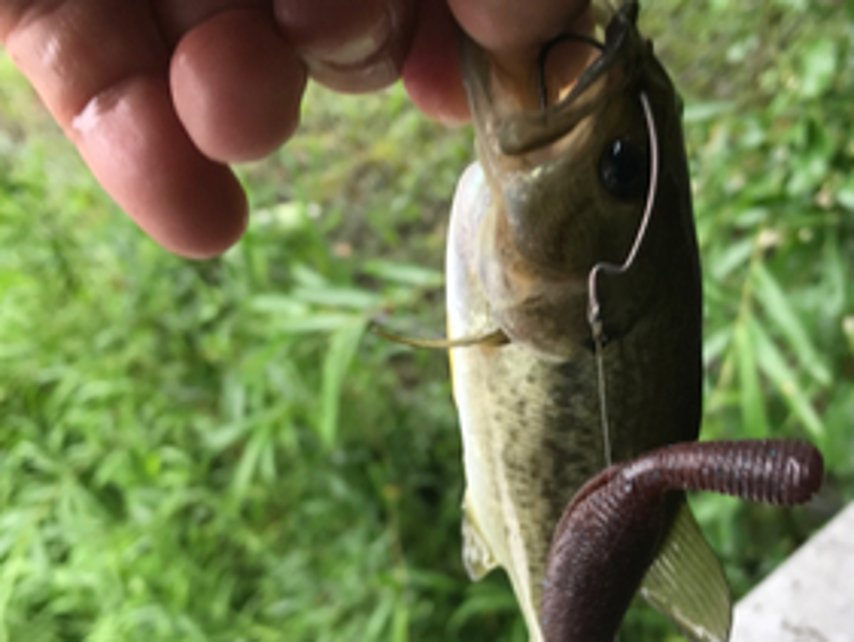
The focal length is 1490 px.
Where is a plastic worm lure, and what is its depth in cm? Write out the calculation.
Position in the image: (639, 530)
Edge pixels: (542, 619), (800, 442)
Size in pixels = √((800 - 542)² + (619 - 442)²) = 313 px
Actual size ≈ 3.5 cm
Depth = focal length × actual size / size in pixels = 1490 × 3.5 / 313 = 16.7 cm
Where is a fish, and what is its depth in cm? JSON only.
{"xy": [575, 336], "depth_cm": 21.1}
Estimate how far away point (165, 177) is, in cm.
25.9
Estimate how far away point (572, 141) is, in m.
0.21
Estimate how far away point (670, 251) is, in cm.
21.1
